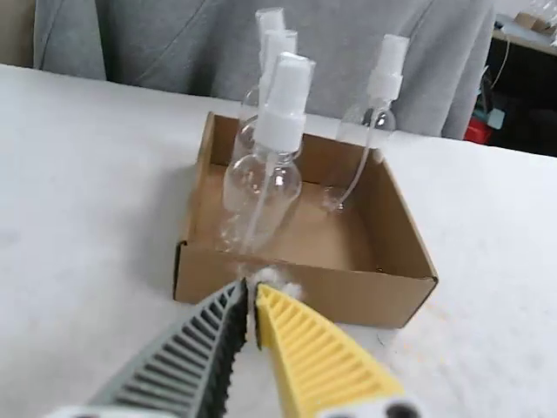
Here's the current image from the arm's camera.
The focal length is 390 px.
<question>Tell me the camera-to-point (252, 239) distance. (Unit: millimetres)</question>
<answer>242</answer>
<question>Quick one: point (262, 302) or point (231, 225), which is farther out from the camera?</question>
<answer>point (231, 225)</answer>
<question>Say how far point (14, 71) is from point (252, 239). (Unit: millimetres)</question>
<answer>372</answer>
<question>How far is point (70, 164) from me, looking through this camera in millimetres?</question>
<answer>330</answer>
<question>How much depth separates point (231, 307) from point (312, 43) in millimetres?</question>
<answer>321</answer>
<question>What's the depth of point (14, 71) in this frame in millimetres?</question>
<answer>430</answer>
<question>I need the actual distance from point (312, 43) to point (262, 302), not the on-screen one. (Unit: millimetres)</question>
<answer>379</answer>
